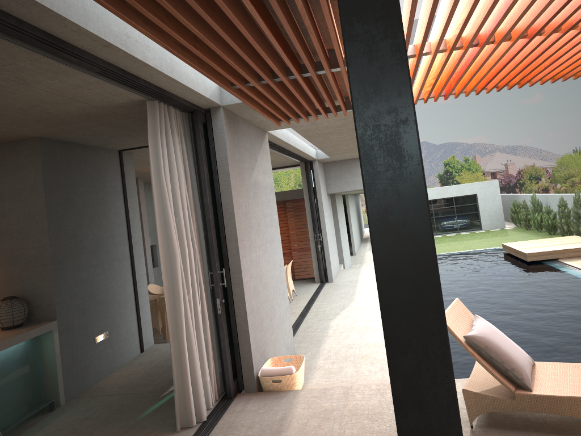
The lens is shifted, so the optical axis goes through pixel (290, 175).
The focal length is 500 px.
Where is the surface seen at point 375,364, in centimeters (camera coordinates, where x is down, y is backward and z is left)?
(240, -637, -108)

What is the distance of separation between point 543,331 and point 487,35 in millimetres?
5110

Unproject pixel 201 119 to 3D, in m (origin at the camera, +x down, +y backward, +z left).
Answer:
(-0.59, -5.22, 0.92)

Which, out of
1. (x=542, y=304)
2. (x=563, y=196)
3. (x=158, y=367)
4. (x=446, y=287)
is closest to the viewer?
(x=158, y=367)

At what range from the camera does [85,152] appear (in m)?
6.52

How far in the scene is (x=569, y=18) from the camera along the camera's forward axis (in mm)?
3164

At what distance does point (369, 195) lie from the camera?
1.01 m

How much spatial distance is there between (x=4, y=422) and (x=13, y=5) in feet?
13.9

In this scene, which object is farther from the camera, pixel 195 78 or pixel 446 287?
pixel 446 287

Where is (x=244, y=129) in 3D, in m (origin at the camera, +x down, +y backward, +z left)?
(-0.56, -6.12, 0.56)

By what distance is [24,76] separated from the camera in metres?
3.51

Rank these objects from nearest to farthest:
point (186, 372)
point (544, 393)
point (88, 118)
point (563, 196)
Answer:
point (544, 393) < point (186, 372) < point (88, 118) < point (563, 196)

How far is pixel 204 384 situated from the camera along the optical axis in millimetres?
4752

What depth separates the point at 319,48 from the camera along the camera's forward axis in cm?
311

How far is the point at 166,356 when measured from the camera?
269 inches

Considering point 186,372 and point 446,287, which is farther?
point 446,287

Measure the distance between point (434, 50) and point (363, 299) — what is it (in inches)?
307

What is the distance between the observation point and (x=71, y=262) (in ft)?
19.4

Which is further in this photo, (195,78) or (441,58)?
(195,78)

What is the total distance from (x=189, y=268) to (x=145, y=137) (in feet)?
8.23

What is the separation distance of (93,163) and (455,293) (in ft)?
23.6

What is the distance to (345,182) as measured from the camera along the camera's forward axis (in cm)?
1466

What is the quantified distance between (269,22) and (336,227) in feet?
49.2
